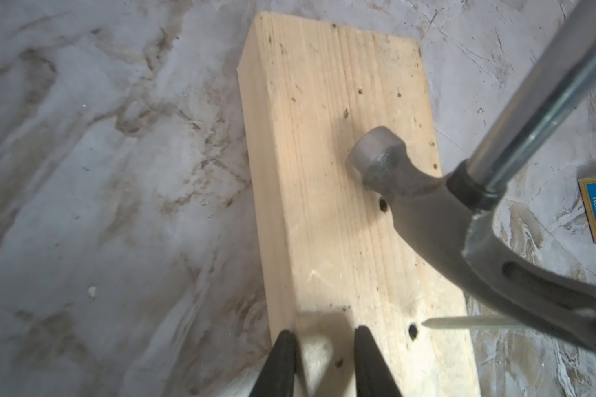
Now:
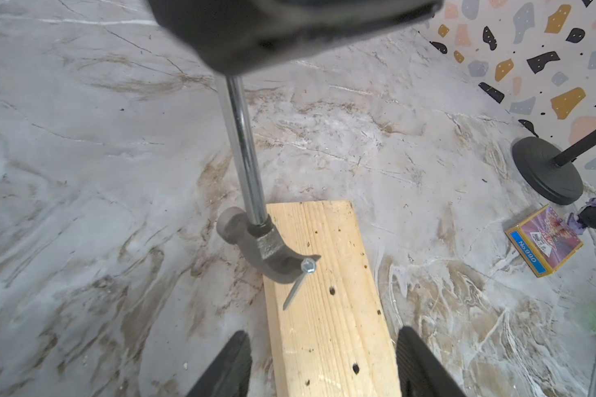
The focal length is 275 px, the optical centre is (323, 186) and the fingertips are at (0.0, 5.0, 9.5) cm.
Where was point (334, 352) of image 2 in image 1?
[382, 307]
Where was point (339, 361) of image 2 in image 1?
[388, 321]
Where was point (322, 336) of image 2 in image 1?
[364, 280]
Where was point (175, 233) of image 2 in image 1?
[87, 35]
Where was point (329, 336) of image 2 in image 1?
[376, 283]
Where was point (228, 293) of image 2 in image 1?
[189, 178]
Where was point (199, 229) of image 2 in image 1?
[141, 44]
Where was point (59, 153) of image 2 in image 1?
out of view
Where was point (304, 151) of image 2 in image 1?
out of view
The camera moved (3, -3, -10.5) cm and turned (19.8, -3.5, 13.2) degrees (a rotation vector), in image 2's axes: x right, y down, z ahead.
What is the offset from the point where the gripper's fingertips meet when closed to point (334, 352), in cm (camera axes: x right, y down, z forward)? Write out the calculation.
In image 1: (382, 307)
Lens distortion: small
Without the rotation = (382, 307) rotated by (-19.8, 3.5, -13.2) degrees = (464, 425)
Disparity in x = 464 - 334 = 130 px
Pixels from centre = 464 - 323 = 141 px
Depth = (focal length × move right - pixels from centre × move ahead) / disparity = (275 × 3 - 141 × (-10.5)) / 130 = (825 - (-1480.5)) / 130 = 2305.5 / 130 = 17.7 cm
Right of the camera ≈ 0.7 cm
Down from the camera ≈ 10.0 cm
From the fingertips = (right, down, depth) - fingertips = (0.7, 10.0, 17.7) - (0.0, 5.0, 9.5) = (0.7, 5.0, 8.2) cm
Between the fingers? no
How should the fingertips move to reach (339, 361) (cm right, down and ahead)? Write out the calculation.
In image 1: (388, 321)
Lens distortion: small
Without the rotation = (388, 321) rotated by (-19.8, 3.5, -13.2) degrees = (478, 445)
Disparity in x = 478 - 339 = 139 px
Pixels from centre = 478 - 323 = 155 px
Depth = (focal length × move right - pixels from centre × move ahead) / disparity = (275 × 3 - 155 × (-10.5)) / 139 = (825 - (-1627.5)) / 139 = 2452.5 / 139 = 17.6 cm
Right of the camera ≈ 1.1 cm
Down from the camera ≈ 10.5 cm
From the fingertips = (right, down, depth) - fingertips = (1.1, 10.5, 17.6) - (0.0, 5.0, 9.5) = (1.1, 5.5, 8.1) cm
Between the fingers? no
